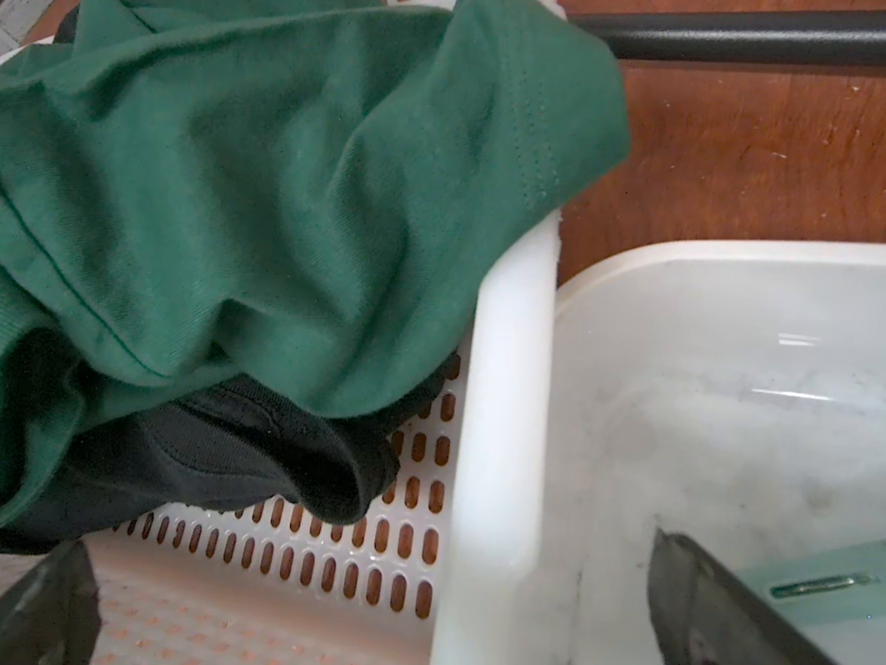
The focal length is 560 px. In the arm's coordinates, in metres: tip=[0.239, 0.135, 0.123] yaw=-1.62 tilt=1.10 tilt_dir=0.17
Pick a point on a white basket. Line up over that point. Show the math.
White basket: at (291, 637)
Going straight down, the gripper lands at: (513, 614)
Error right in the image ≈ -0.074 m
Error up in the image ≈ -0.007 m
Image right, in the arm's axes = (cos(yaw), sin(yaw)) = (cos(-1.62), sin(-1.62)) = (-0.049, -0.999)
Image up, in the arm's axes = (-sin(yaw), cos(yaw)) = (0.999, -0.049)
Move = error right * image right + error up * image up = -0.074 * (-0.049, -0.999) + (-0.007) * (0.999, -0.049) = (-0.003, 0.074) m
Goal = tip + move = (0.239, 0.135) + (-0.003, 0.074) = (0.236, 0.209) m
Distance to move = sqrt((-0.003)^2 + 0.074^2) = 0.074 m
Lined up already (within 0.02 m)? 0.074 >= 0.02, so no
